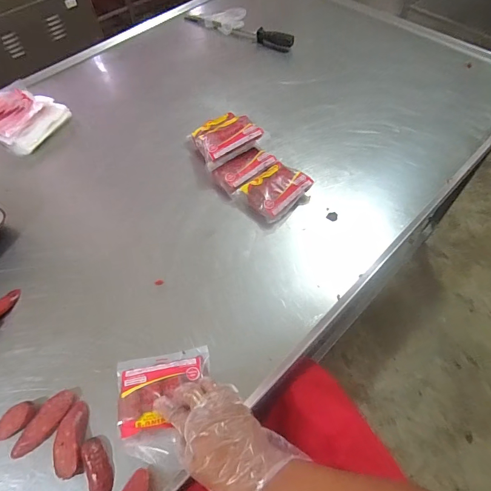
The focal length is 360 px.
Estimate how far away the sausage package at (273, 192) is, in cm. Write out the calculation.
Endpoints: (255, 214), (300, 171)
Physical span ≈ 13.5 cm
Apparent span = sqrt((300 - 255)^2 + (214 - 171)^2) = 62 px
Depth = focal length * physical span / apparent span = 360 * 13.5 / 62 = 78.4 cm
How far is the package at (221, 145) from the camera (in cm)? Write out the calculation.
Endpoints: (205, 165), (263, 129)
Physical span ≈ 15.8 cm
Apparent span = sqrt((263 - 205)^2 + (165 - 129)^2) = 68 px
Depth = focal length * physical span / apparent span = 360 * 15.8 / 68 = 83.6 cm
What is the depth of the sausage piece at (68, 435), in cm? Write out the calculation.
Endpoints: (77, 400), (67, 479)
Physical span ≈ 11.9 cm
Apparent span = sqrt((77 - 67)^2 + (479 - 400)^2) = 80 px
Depth = focal length * physical span / apparent span = 360 * 11.9 / 80 = 53.5 cm
